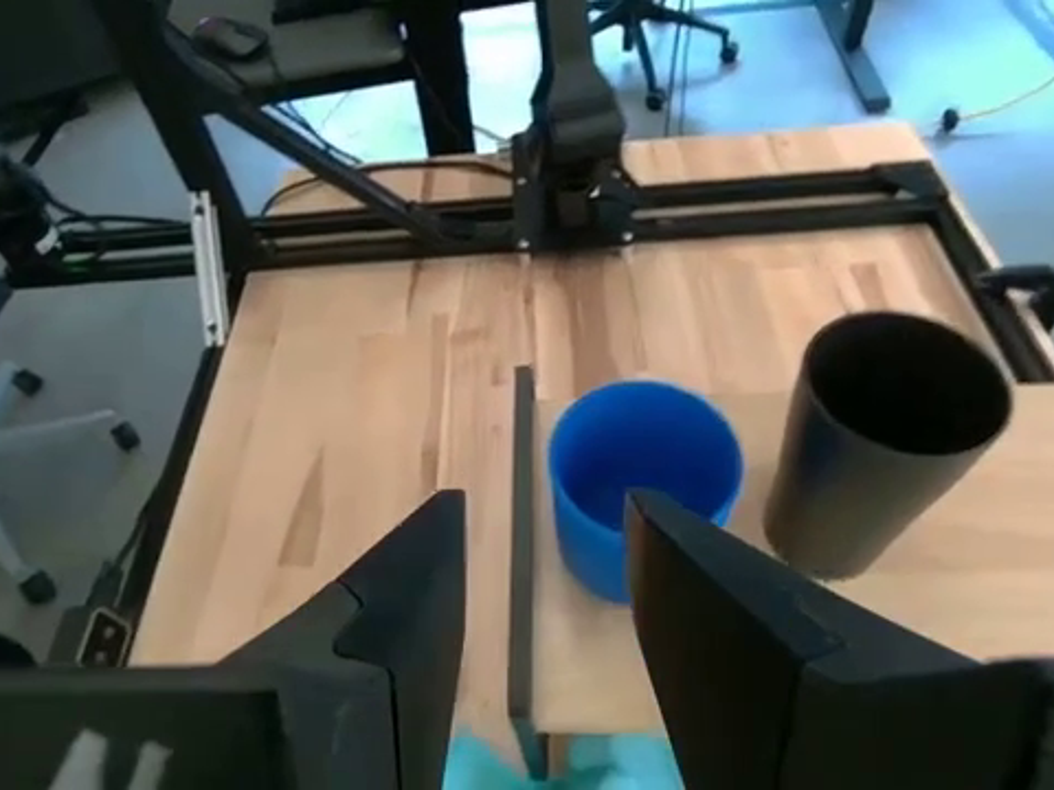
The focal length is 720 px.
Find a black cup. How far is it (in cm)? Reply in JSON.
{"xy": [903, 402], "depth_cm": 32.1}
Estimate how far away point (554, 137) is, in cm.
64.4
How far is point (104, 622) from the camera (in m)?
0.51
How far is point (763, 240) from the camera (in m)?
0.74
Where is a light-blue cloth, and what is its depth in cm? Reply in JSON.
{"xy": [626, 753], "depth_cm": 42.6}
